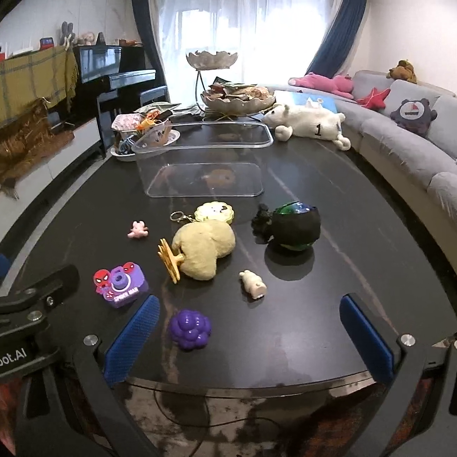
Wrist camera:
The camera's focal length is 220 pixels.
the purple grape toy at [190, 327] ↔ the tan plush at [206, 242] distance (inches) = 4
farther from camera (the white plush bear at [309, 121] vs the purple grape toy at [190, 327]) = white plush bear
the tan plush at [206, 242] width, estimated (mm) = 55
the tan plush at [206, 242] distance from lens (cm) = 22
